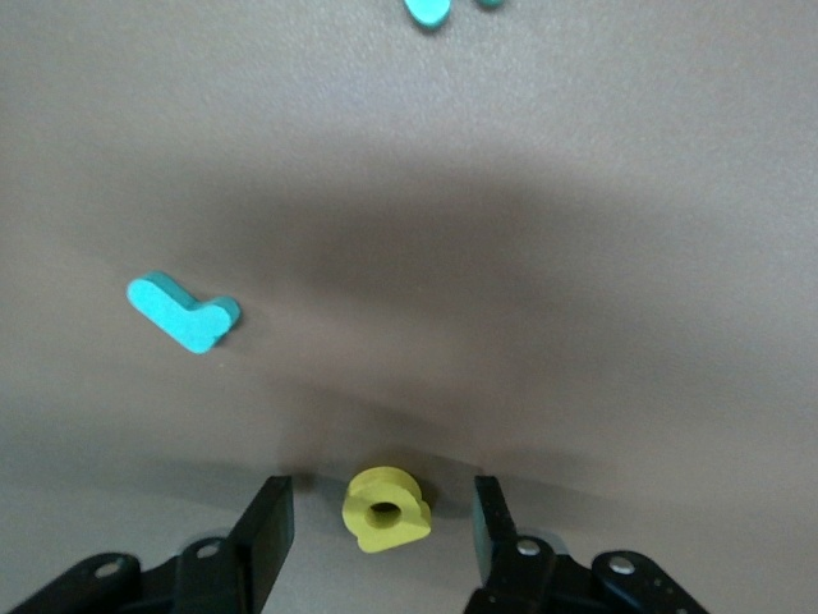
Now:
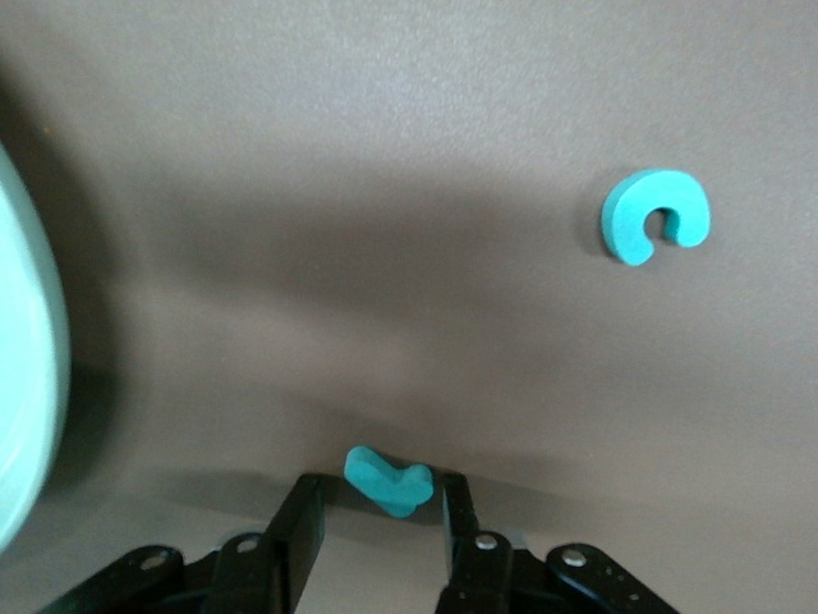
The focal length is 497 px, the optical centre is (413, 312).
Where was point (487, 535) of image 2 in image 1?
on the gripper
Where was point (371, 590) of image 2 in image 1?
[193, 449]
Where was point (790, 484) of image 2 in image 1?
[652, 329]
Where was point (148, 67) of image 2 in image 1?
out of view
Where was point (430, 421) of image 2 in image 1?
[228, 241]
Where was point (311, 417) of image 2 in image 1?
[96, 235]
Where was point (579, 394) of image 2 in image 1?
[394, 209]
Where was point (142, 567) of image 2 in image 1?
on the gripper
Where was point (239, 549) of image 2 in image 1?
on the gripper
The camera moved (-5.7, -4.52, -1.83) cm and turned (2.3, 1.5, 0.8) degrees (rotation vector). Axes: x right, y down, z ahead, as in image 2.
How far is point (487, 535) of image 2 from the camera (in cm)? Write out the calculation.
Same point in image 1: it moves with the camera, so can't triangulate
Estimated depth ≈ 11.7 cm
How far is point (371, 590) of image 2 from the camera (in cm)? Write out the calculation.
Same point in image 1: (193, 449)
Lens distortion: small
With the camera's turn undone = (193, 449) rotated by (-2.3, -1.5, -0.8) degrees = (177, 476)
Shift in x = 177 - 371 = -194 px
Pixels from centre = 177 - 413 = -236 px
Depth = (focal length * move right - pixels from centre * move ahead) / shift = (497 * (-5.7) - (-236) * (-1.83)) / (-194) = (-2832.9 - 431.88) / (-194) = -3264.78 / (-194) = 16.8 cm
